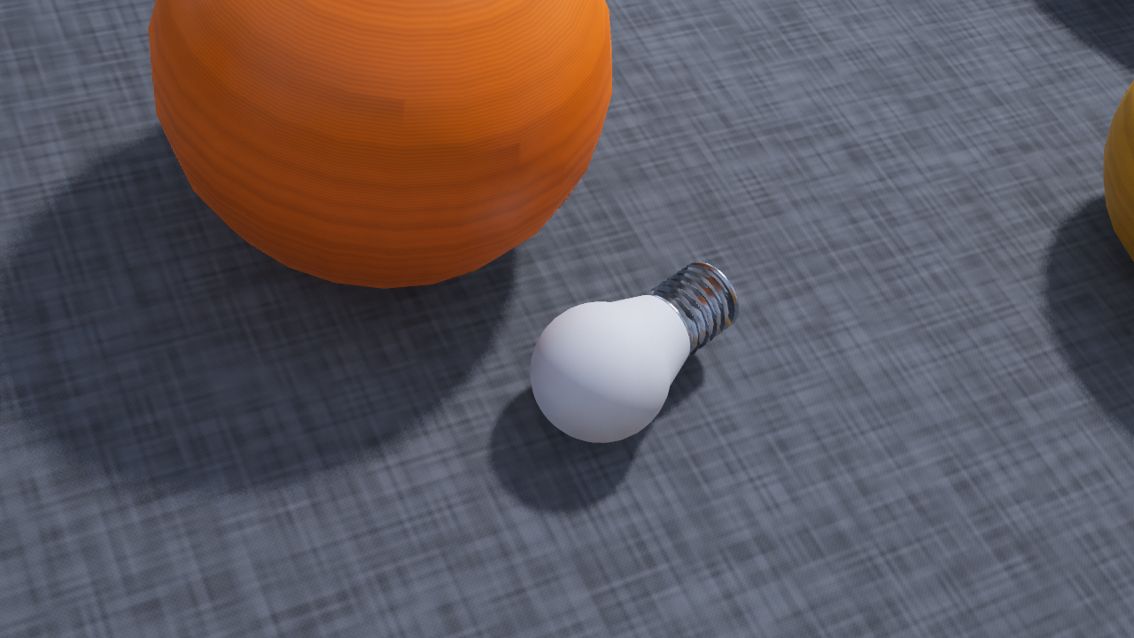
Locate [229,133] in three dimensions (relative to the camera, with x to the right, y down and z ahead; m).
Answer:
(-0.052, -0.029, 0.218)

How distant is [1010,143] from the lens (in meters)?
0.32

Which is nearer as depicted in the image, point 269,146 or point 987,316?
point 269,146

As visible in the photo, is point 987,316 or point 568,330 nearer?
point 568,330

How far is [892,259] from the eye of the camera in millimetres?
291

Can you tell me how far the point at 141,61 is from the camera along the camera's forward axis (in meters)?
0.29

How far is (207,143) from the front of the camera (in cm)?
22.2

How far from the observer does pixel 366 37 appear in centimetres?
20.9

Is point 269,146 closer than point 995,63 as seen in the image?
Yes

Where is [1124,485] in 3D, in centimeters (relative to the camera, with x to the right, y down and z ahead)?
(10.4, 3.1, 26.6)

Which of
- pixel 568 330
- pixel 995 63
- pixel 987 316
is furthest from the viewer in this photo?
pixel 995 63

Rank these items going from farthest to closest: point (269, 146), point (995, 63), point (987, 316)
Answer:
point (995, 63), point (987, 316), point (269, 146)

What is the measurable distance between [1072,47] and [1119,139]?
7.3cm

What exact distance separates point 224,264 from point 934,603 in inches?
5.50

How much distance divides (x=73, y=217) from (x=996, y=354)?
0.18m

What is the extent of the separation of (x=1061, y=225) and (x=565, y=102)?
5.28 inches

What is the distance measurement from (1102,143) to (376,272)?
182mm

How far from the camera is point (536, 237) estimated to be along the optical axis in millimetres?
278

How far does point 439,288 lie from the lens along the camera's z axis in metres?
0.27

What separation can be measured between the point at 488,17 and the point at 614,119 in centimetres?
9.1

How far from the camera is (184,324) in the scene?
0.824 ft

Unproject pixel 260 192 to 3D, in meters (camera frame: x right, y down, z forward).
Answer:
(-0.048, -0.020, 0.222)

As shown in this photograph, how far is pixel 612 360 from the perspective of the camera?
0.766 ft
